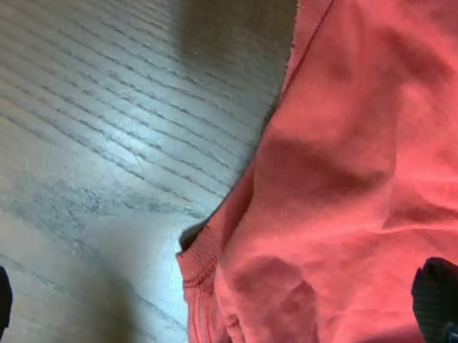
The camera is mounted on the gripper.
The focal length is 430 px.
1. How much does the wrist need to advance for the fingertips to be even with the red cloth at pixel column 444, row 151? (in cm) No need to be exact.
7 centimetres ahead.
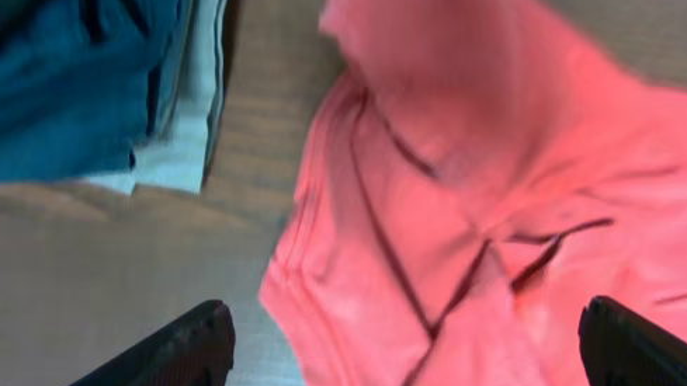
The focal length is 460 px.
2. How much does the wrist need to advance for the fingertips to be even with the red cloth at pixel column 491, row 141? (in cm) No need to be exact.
15 centimetres ahead.
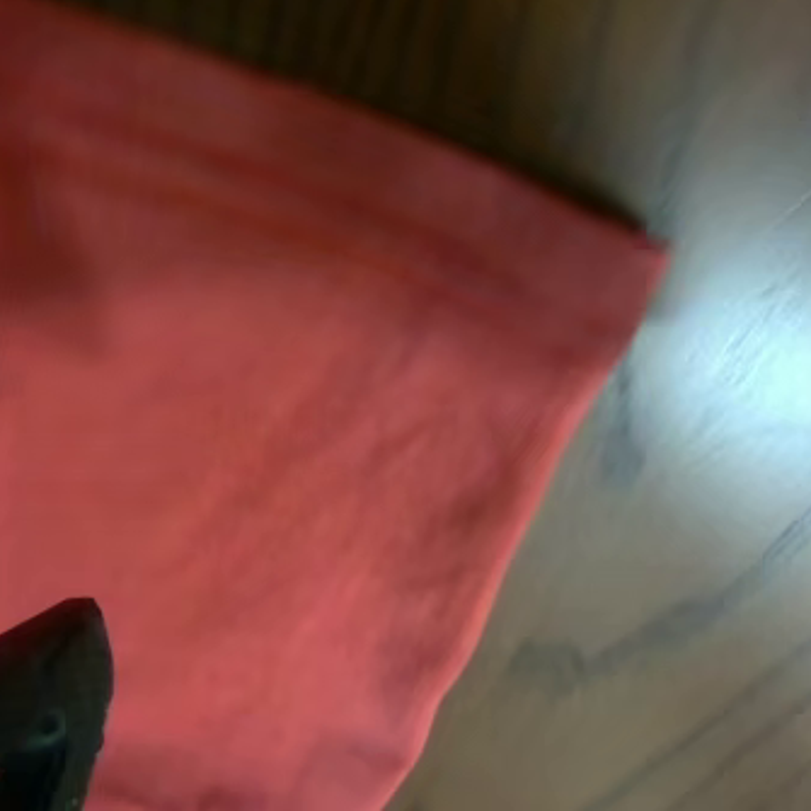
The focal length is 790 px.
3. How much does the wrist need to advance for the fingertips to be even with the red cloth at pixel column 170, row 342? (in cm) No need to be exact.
4 centimetres ahead.
